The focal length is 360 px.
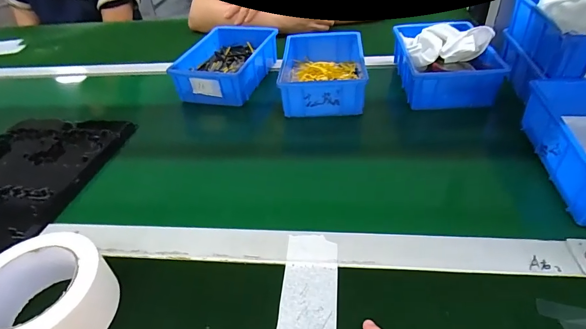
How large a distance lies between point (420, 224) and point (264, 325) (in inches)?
14.51

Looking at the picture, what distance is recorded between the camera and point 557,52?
1.534ft

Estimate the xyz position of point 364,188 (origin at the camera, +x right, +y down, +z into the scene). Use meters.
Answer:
(0.127, 0.042, 0.640)

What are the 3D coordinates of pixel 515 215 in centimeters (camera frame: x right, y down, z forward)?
(30.0, 6.8, 48.7)

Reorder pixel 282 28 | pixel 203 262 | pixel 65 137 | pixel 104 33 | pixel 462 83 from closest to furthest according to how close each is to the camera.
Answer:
pixel 203 262 < pixel 462 83 < pixel 65 137 < pixel 282 28 < pixel 104 33

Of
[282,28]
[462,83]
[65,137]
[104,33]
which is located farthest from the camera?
[104,33]

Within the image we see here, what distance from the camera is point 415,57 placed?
1.933 feet

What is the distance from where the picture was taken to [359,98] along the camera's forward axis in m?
0.547

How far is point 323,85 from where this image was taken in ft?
1.769

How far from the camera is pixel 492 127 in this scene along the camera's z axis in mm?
610

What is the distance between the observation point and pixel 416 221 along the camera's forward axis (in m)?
0.600

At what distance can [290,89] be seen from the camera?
0.544 m

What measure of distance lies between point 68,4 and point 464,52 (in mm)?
1223

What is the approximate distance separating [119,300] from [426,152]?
1.556 ft

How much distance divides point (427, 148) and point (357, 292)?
0.330 meters

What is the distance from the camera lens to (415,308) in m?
0.314

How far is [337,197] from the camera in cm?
65.7

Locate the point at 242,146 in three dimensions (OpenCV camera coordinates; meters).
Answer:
(-0.091, -0.033, 0.646)

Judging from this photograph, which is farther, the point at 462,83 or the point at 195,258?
the point at 462,83

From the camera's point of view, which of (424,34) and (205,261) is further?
(424,34)

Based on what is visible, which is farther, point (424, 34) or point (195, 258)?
point (424, 34)

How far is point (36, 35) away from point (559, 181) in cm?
122.0

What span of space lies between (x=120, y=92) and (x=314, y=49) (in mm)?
1035
